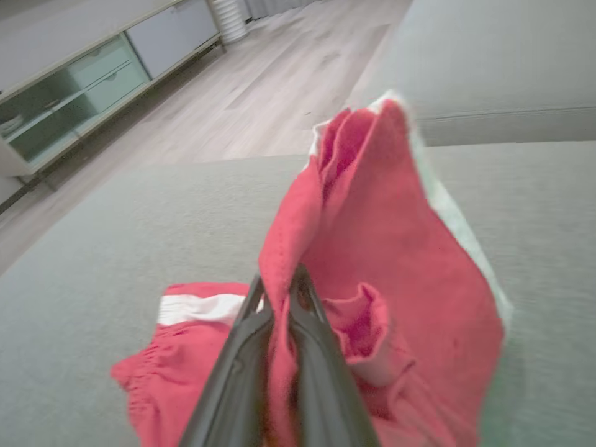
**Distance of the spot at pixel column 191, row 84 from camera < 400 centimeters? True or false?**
true

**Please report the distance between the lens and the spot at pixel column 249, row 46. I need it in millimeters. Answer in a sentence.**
The distance from the camera to the spot at pixel column 249, row 46 is 2696 millimeters.

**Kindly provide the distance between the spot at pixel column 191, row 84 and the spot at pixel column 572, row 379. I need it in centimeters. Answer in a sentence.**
The direct distance between the spot at pixel column 191, row 84 and the spot at pixel column 572, row 379 works out to 272.1 centimeters.

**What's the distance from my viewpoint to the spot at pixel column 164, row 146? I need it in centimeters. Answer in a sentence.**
Along the camera's viewing axis, the spot at pixel column 164, row 146 is 162.2 centimeters out.

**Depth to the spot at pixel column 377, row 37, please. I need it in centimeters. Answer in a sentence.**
The z-distance from the camera to the spot at pixel column 377, row 37 is 184.7 centimeters.

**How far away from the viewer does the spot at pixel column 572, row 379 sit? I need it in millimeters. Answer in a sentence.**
The camera is separated from the spot at pixel column 572, row 379 by 139 millimeters.

